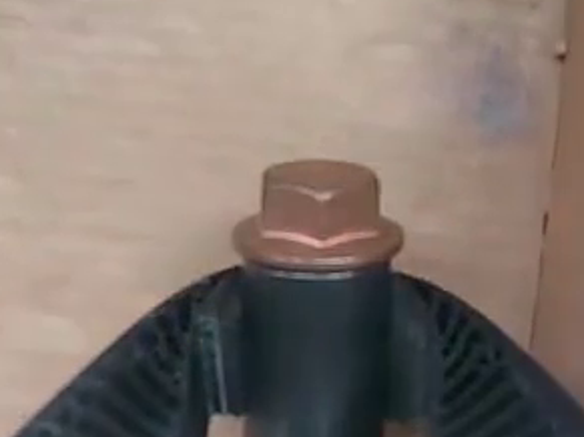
Question: If you measured straight from the spot at pixel (492, 171) to the copper bolt at (318, 217) with a ruler, what would you get, in m? No need to be exact. Leave out the unit.
Answer: 0.06

Question: I'd like the distance from the camera to the spot at pixel (113, 135). (Unit: m) No need to be exact. Leave out the unit.
Answer: 0.18

Question: Which one is farther, camera-wise: the spot at pixel (430, 41) or the copper bolt at (318, 217)?
Answer: spot at pixel (430, 41)

Question: Where along the depth axis is the black sleeve at (310, 403), counting from the camera, in m? No need to be exact. Leave out the unit.
Answer: 0.12

Question: Let me know the depth of the spot at pixel (336, 15). (Unit: m) No need to be exact. Leave out the unit.
Answer: 0.17

Question: Of the spot at pixel (490, 417) and the spot at pixel (87, 349), which one is farther from the camera?
Answer: spot at pixel (87, 349)

Question: Could you estimate how far the spot at pixel (492, 171) is from the camera, in m? No need to be exact. Leave out the unit.
Answer: 0.16

